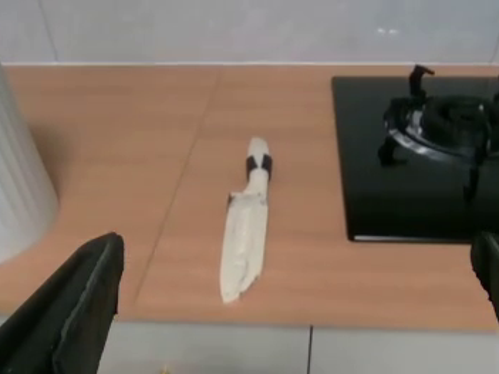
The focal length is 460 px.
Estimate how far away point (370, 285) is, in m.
0.396
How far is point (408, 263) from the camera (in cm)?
41.6
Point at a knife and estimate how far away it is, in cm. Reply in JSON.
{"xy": [248, 204], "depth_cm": 46.4}
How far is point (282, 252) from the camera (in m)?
0.430
